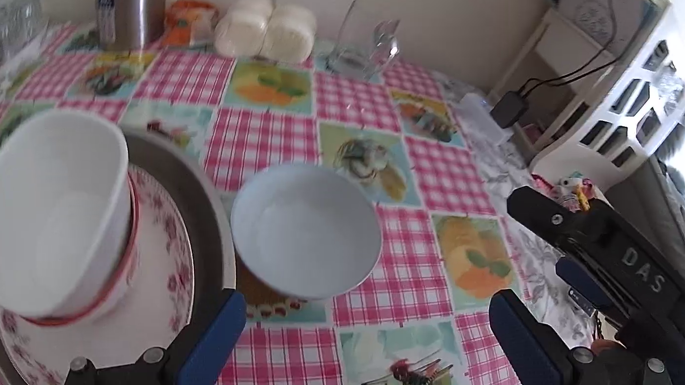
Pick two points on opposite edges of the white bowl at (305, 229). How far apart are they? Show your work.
Actual size ≈ 11.3 cm
Edge pixels: (240, 191), (371, 270)
Apparent size = √((371 − 240)² + (270 − 191)²) = 153 px
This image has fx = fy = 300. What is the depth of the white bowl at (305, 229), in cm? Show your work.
Distance from the camera = focal length × actual size ÷ apparent size = 300 × 11.3 ÷ 153 = 22.2 cm
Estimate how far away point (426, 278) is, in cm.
29.3
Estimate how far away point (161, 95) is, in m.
0.290
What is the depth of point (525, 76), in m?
0.633
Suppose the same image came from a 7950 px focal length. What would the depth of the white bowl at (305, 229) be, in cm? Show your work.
Distance from the camera = focal length × actual size ÷ apparent size = 7950 × 11.3 ÷ 153 = 587.2 cm
